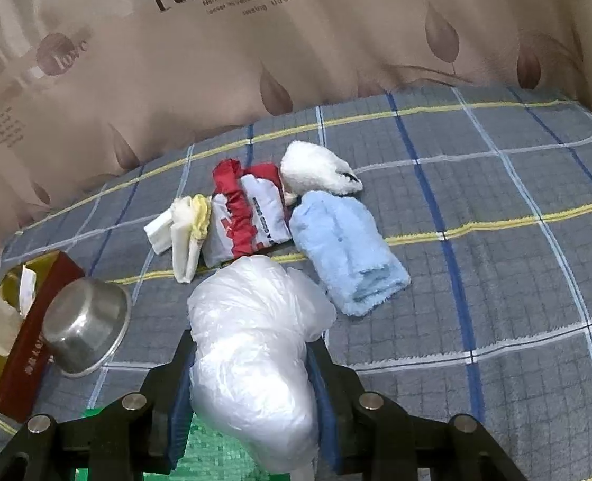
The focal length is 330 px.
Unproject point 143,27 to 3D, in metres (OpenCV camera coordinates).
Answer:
(-0.204, -0.310, 0.356)

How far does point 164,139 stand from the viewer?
1.612 feet

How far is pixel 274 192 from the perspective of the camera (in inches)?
12.23

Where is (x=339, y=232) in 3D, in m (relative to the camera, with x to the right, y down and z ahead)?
(0.033, -0.007, 0.250)

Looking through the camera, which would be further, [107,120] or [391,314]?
[107,120]

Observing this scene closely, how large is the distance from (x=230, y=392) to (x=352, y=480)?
13.0 centimetres

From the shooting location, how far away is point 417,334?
0.206 metres

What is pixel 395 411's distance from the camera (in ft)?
0.235

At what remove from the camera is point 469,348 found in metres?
0.187

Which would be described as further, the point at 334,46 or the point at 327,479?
the point at 334,46

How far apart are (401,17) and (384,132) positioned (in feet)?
0.575

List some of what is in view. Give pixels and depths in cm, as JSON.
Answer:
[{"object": "fluffy white cloth", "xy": [316, 169], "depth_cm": 30.1}, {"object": "cream cloth", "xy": [183, 229], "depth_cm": 28.2}, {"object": "light blue towel", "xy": [350, 251], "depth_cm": 23.0}]

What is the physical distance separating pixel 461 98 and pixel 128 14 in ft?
1.589

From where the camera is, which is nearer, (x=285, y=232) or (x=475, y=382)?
(x=475, y=382)

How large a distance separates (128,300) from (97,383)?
0.099m

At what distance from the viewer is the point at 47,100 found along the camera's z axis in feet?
1.318

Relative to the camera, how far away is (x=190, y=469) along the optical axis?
120 mm

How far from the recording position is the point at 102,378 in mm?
247
